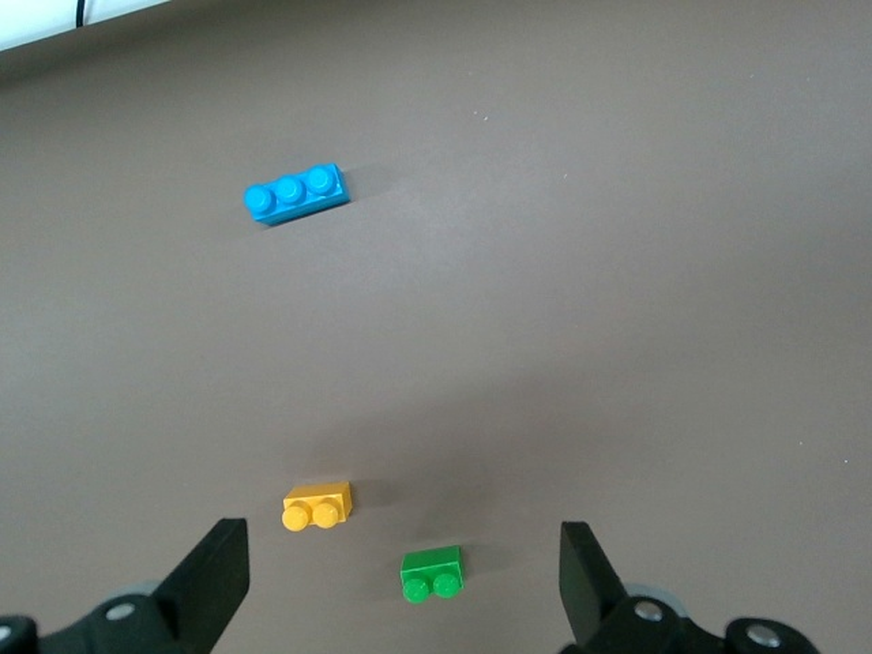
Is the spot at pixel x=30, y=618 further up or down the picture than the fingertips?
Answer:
down
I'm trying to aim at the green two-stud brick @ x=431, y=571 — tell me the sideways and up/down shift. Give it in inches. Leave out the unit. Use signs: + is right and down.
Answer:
(0.0, 8.6)
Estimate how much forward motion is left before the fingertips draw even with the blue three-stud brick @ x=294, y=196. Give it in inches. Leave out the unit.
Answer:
14.5
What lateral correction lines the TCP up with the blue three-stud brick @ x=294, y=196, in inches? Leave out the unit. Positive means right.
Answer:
-5.2
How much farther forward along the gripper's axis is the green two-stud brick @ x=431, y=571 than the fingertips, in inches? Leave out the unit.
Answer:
14.4
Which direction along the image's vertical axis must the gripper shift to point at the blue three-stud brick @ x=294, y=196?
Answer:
up
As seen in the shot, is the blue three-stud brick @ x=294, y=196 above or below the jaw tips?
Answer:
above
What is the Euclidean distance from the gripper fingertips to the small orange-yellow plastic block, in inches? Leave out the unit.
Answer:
15.7
